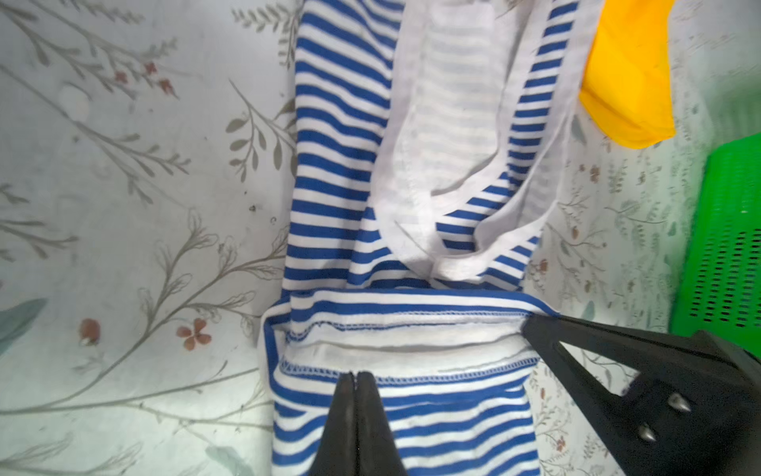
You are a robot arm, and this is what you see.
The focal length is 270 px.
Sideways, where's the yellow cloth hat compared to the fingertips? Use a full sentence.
The horizontal offset in the image from the tool tip to the yellow cloth hat is 10 inches right.
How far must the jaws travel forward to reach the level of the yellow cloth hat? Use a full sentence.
The approach depth from the fingertips to the yellow cloth hat is about 8 inches.
